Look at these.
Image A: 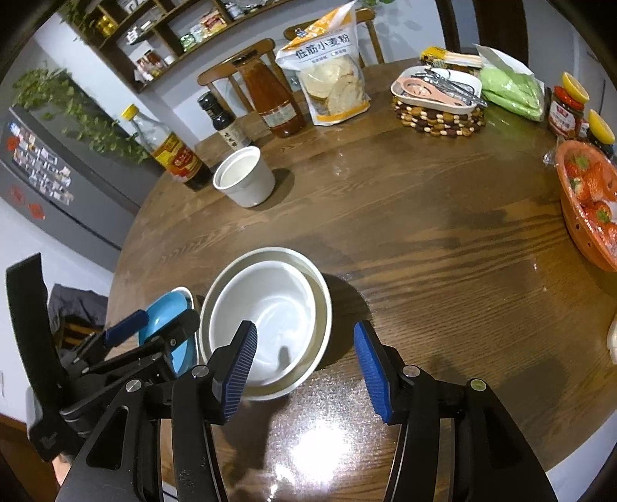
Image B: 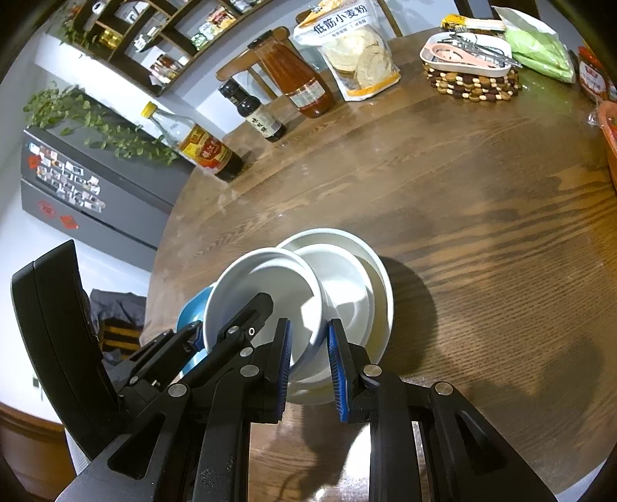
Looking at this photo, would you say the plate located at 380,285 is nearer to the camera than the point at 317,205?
yes
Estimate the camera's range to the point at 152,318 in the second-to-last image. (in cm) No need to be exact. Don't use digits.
thirty-two centimetres
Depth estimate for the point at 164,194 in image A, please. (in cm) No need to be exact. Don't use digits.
fifty-five centimetres
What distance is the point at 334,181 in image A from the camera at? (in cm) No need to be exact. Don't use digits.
thirty-one centimetres
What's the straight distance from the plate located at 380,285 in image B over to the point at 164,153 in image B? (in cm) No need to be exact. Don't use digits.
one hundred fifty-three centimetres
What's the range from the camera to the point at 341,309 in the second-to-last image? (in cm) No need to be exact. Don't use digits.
twenty-four centimetres
